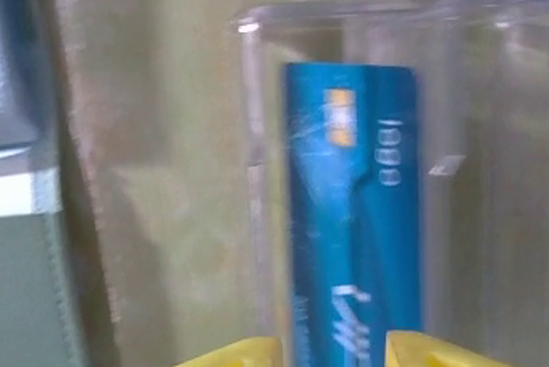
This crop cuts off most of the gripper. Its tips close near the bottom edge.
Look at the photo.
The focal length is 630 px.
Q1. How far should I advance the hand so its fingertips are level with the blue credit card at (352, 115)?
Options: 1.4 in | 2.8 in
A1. 1.4 in

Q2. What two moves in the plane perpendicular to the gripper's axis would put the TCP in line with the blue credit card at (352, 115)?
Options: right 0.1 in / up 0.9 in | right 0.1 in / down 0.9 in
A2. right 0.1 in / up 0.9 in

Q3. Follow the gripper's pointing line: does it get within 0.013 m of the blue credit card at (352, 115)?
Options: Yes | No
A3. No

